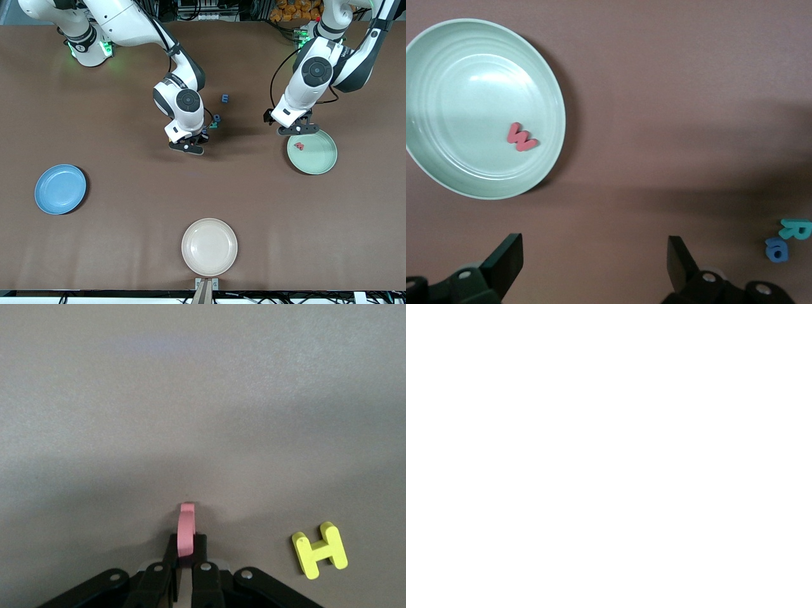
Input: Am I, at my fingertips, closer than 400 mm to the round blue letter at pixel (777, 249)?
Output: yes
